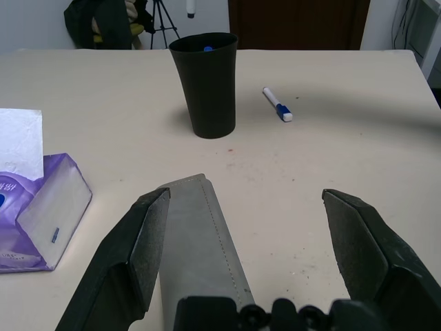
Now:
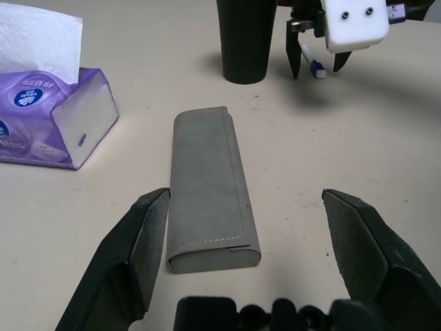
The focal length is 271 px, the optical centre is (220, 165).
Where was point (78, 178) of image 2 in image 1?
[55, 277]
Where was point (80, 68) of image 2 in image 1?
[45, 158]
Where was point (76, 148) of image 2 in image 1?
[49, 247]
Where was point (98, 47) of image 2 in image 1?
[61, 117]
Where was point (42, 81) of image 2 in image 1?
[3, 184]
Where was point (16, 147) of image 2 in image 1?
out of view
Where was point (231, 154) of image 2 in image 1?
[219, 229]
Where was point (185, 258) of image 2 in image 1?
out of view
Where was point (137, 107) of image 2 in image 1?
[110, 182]
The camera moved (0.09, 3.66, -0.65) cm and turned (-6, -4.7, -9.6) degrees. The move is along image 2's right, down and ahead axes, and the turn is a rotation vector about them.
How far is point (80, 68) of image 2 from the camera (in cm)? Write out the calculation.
In image 1: (45, 158)
Lens distortion: small
With the camera's turn undone = (45, 158) rotated by (6, 4.7, 9.6) degrees = (79, 104)
Shift in y = 104 - 68 = 36 px
Pixels from centre = 104 - 165 = -61 px
Depth = (focal length * move down - pixels from centre * move ahead) / shift = (271 * 3.66 - (-61) * (-0.65)) / 36 = (991.86 - 39.65) / 36 = 952.21 / 36 = 26.5 cm
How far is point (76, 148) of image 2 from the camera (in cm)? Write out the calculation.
In image 1: (49, 247)
Lens distortion: small
With the camera's turn undone = (49, 247) rotated by (6, 4.7, 9.6) degrees = (73, 188)
Shift in y = 188 - 148 = 40 px
Pixels from centre = 188 - 165 = 23 px
Depth = (focal length * move down - pixels from centre * move ahead) / shift = (271 * 3.66 - 23 * (-0.65)) / 40 = (991.86 - (-14.95)) / 40 = 1006.81 / 40 = 25.2 cm
